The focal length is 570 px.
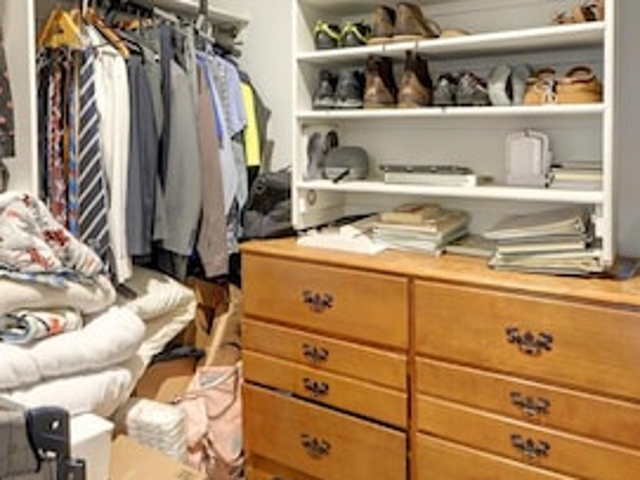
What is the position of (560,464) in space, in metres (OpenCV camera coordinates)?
(0.55, 0.51, 1.54)

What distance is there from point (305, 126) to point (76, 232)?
88 cm

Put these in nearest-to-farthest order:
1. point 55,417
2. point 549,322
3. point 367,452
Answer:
point 55,417 → point 549,322 → point 367,452

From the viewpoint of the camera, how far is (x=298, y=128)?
1.97 m

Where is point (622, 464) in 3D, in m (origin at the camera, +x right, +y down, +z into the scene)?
(0.66, 0.48, 1.48)

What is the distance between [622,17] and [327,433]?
1552 mm

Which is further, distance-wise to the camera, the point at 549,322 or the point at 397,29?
the point at 397,29

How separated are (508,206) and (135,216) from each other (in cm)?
125

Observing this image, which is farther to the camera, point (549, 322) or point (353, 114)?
point (353, 114)

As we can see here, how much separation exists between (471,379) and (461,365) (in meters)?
0.04

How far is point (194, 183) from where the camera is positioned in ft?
5.89

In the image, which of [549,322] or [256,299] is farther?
[256,299]

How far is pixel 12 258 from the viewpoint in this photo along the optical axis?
1.28 m

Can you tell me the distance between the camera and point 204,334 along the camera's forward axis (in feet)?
7.21

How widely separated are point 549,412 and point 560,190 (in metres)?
0.59

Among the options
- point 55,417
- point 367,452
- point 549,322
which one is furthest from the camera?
point 367,452

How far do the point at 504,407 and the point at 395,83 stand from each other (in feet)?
3.32

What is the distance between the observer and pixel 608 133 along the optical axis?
5.03ft

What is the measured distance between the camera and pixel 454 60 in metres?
1.97

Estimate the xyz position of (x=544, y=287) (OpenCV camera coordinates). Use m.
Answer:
(0.53, 0.09, 1.50)

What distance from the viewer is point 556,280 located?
5.11 ft

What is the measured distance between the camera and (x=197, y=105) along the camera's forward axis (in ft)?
6.00

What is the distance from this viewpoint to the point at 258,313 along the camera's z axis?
1.87 m
